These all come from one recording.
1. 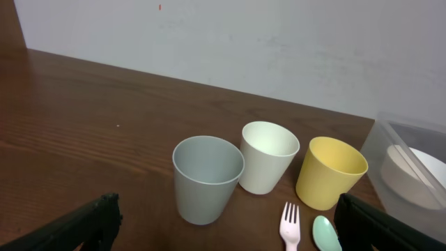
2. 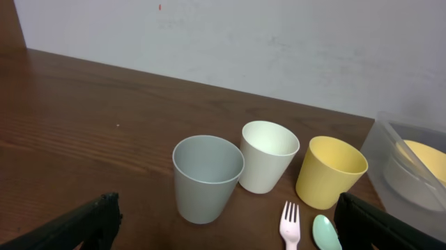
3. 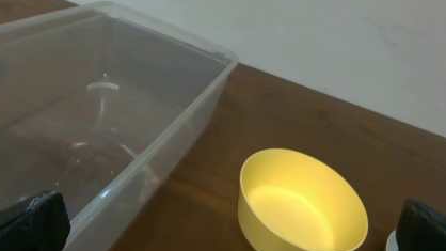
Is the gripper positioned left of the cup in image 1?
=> no
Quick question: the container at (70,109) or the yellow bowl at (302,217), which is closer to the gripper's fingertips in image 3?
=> the yellow bowl
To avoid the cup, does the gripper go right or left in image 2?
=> right
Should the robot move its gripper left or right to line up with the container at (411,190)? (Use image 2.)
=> right
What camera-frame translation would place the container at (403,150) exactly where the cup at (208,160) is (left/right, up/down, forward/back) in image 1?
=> 277 mm to the left, 7 mm down, 33 mm back
